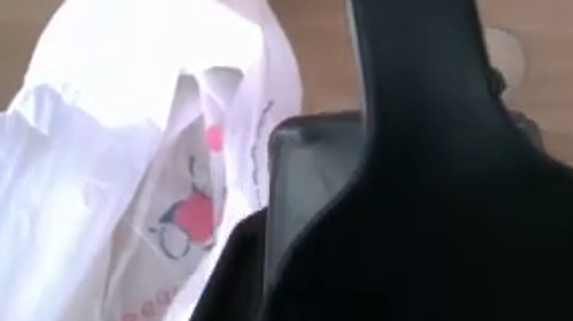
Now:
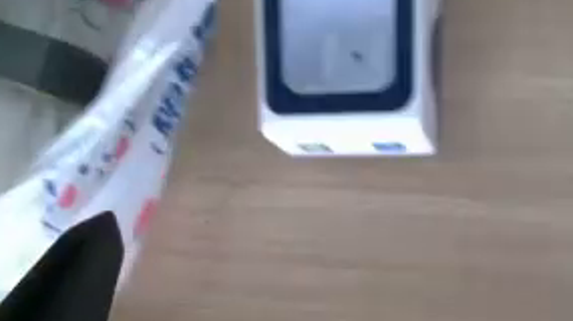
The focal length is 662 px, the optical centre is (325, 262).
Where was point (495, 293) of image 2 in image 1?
out of view
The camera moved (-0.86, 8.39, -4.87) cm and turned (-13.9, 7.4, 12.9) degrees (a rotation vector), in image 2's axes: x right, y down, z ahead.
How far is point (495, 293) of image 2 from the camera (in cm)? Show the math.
In image 1: out of view, so can't triangulate
Estimated depth ≈ 38.3 cm
